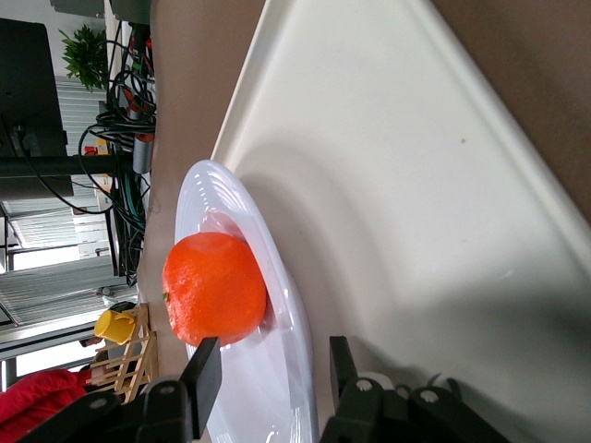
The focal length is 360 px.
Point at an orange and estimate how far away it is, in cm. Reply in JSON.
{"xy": [213, 300], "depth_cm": 20.9}
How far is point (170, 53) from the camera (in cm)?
40.2
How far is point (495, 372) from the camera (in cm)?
10.4
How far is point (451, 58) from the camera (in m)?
0.102
